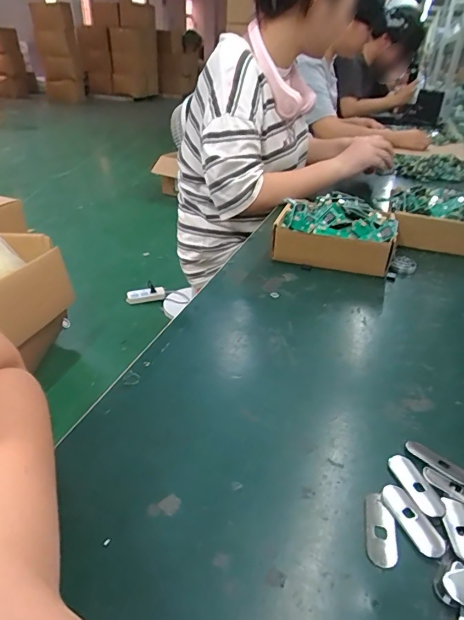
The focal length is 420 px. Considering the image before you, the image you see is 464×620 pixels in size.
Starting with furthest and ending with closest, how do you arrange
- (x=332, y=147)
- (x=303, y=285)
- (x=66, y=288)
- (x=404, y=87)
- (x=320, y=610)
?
1. (x=404, y=87)
2. (x=66, y=288)
3. (x=332, y=147)
4. (x=303, y=285)
5. (x=320, y=610)

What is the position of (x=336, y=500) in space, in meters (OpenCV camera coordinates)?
(0.072, 0.132, 0.291)

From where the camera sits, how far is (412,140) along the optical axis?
125.0cm

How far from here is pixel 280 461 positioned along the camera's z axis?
0.319 metres

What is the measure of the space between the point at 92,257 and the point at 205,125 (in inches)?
60.40

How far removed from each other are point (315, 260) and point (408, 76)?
5.949 ft

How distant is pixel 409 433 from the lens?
0.346 m

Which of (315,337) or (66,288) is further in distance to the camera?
(66,288)

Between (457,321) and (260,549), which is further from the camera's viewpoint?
(457,321)

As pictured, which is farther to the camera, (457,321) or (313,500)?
(457,321)

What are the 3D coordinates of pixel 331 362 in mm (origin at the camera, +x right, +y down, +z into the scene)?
(100, 52, 419)

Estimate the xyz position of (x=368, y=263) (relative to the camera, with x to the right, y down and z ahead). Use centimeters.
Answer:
(18.6, -6.3, 57.3)

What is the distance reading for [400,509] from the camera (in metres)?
0.283

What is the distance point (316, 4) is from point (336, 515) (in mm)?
802

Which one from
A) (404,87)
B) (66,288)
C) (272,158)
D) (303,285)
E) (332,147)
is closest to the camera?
(303,285)

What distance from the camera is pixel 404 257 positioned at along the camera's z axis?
1.964 ft

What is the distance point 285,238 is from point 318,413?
0.301 metres

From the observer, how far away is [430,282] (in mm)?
576

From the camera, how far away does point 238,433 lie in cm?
34.4

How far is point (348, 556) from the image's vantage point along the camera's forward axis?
26.0cm

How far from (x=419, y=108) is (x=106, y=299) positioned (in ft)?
5.192

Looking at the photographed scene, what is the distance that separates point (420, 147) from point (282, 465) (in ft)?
4.080

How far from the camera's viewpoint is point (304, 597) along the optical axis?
23.8cm
